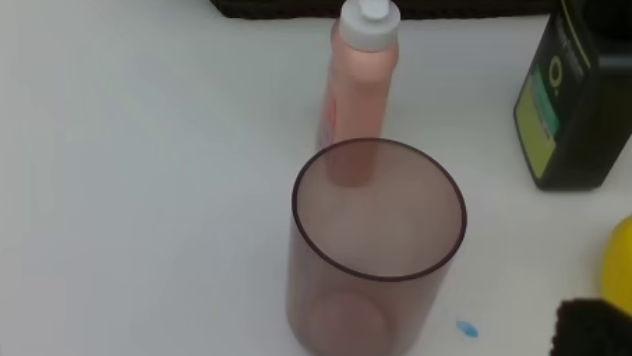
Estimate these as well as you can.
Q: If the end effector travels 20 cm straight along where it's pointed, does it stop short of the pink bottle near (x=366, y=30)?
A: yes
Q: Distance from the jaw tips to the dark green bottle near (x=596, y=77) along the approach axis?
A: approx. 27 cm
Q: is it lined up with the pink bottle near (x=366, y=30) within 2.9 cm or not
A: no
